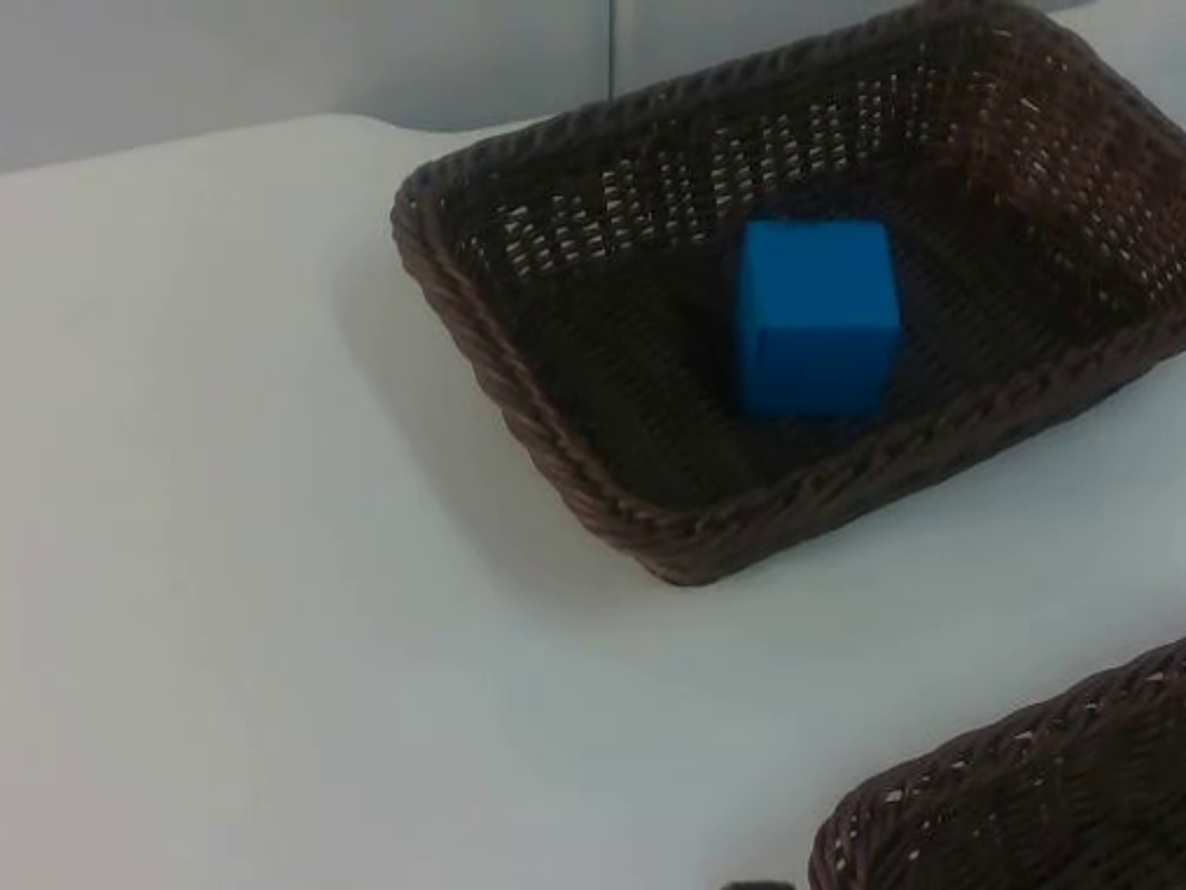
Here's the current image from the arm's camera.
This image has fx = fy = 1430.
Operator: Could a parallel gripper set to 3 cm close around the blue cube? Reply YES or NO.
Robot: NO.
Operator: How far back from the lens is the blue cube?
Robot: 49.0 cm.
